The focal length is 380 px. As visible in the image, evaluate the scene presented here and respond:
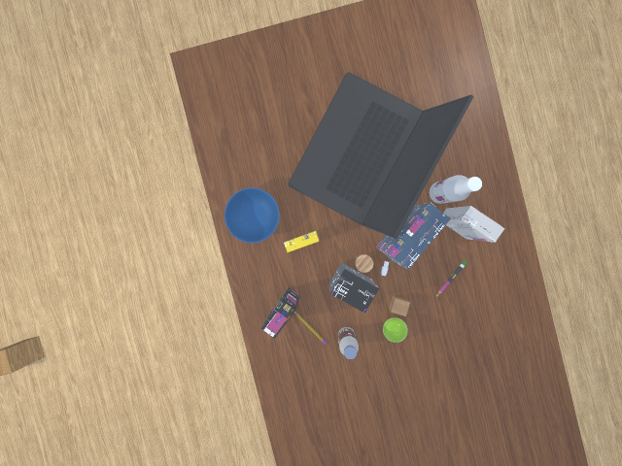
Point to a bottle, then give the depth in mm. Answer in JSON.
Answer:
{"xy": [348, 343], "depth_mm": 924}

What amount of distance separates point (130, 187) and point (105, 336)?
2.594ft

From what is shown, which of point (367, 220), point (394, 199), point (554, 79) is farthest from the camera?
point (554, 79)

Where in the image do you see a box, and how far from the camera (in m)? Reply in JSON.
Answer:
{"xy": [301, 241], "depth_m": 0.957}

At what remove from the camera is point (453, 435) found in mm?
1039

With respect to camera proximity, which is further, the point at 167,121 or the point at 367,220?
the point at 167,121

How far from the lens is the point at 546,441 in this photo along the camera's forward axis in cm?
103.1

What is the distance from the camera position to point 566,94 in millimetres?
1878

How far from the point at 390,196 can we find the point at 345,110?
0.889 feet

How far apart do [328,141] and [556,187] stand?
1470 millimetres

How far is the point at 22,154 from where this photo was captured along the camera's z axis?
1972mm

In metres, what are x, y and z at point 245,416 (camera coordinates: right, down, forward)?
(-0.342, 0.956, 1.976)

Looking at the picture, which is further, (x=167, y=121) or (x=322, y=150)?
(x=167, y=121)

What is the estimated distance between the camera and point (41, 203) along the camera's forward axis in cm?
197.6

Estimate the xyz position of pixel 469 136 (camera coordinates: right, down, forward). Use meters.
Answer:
(0.425, -0.259, 1.014)

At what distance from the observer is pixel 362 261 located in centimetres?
100.5

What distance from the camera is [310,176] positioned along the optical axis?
1018mm

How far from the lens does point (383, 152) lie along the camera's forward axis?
101.0 centimetres

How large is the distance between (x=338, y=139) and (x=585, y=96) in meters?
1.605
